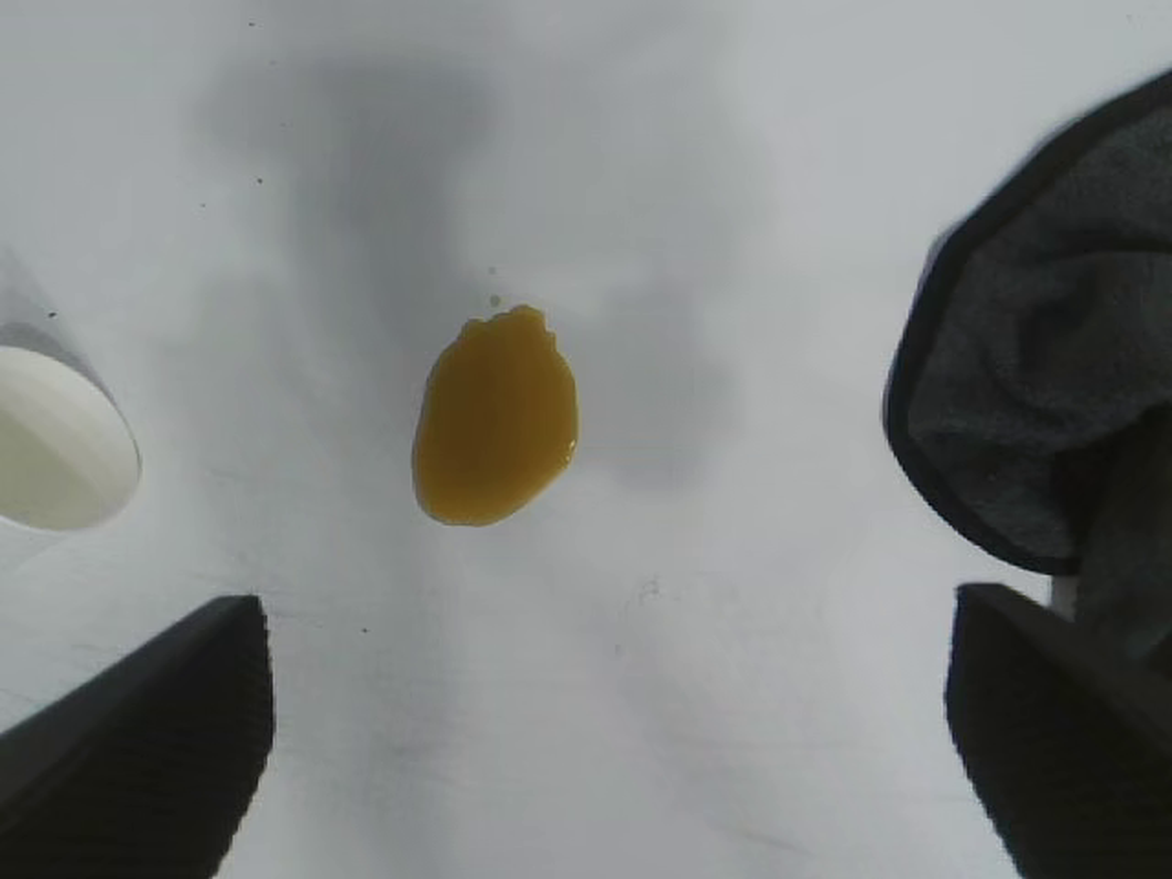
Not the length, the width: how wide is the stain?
2.1in

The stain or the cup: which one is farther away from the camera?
The cup

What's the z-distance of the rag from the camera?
9.5in

